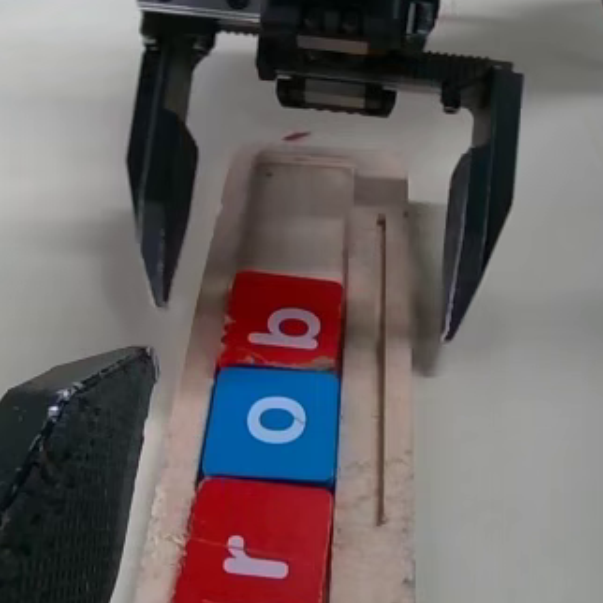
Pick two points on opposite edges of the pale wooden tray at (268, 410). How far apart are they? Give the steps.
True size ~ 6.0 cm
Edge pixels: (175, 404), (410, 420)
Size in pixels = sqrt((410 - 175)**2 + (420 - 404)**2) = 236 px
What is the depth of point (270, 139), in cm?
26.7
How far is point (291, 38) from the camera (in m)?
0.19
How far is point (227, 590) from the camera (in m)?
0.15
